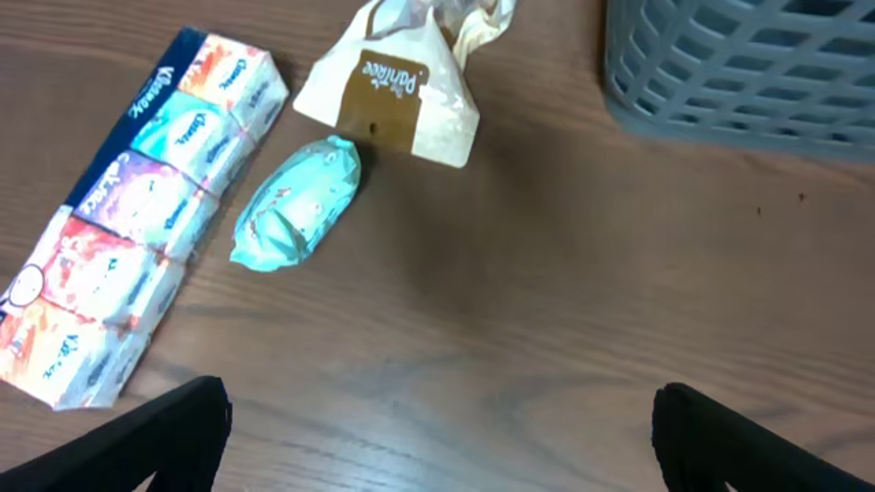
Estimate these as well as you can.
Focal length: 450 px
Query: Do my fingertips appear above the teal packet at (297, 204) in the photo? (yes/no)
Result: no
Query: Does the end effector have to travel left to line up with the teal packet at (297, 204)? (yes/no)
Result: yes
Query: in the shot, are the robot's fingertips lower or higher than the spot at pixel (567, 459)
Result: higher
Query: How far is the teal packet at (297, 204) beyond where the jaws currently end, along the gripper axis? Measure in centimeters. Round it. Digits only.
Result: 21
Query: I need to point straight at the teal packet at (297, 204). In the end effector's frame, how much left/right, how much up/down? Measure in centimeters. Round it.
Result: 10 to the left, 4 down
